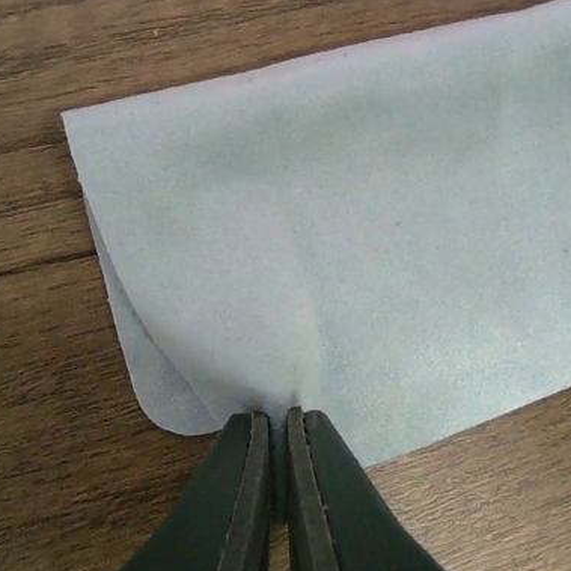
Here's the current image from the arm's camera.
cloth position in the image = column 436, row 228
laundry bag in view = No.
